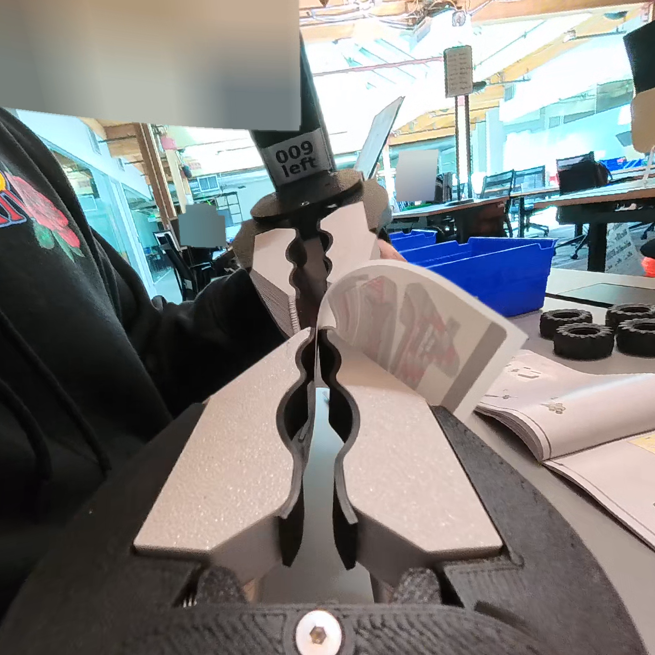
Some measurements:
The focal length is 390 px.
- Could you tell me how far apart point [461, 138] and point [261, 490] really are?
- roughly 518.2 cm
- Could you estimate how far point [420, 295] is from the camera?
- roughly 10.8 cm
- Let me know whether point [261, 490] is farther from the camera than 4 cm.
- yep
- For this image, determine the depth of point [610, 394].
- roughly 30.0 cm
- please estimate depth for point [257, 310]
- roughly 32.9 cm
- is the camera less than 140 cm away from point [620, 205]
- nope
